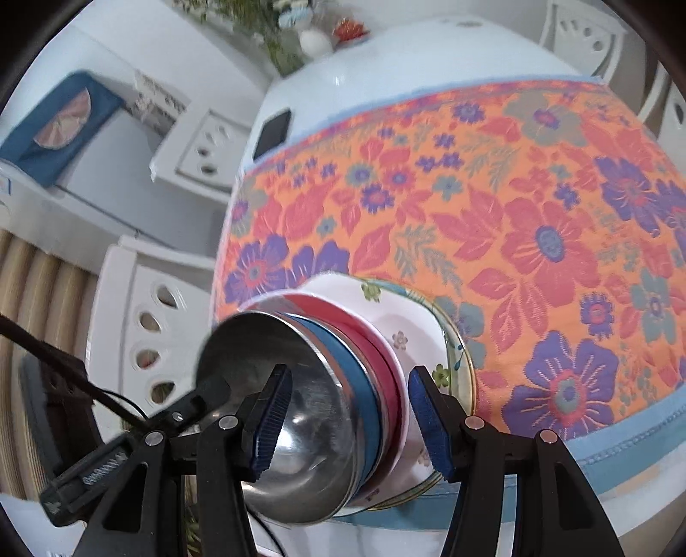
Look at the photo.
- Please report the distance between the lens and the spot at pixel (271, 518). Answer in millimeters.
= 100
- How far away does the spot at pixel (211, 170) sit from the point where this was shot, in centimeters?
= 52.4
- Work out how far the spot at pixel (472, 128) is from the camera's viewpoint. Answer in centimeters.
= 25.3
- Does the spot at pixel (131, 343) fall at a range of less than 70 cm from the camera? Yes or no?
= Yes
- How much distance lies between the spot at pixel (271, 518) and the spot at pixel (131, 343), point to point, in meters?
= 0.396
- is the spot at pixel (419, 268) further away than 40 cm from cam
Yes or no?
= No
